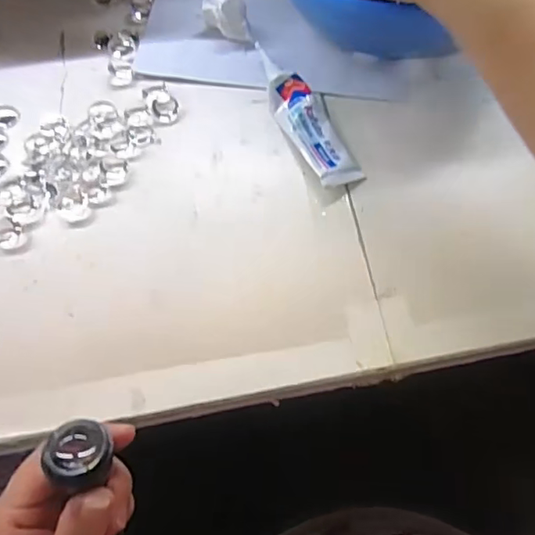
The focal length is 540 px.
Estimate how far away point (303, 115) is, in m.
0.418
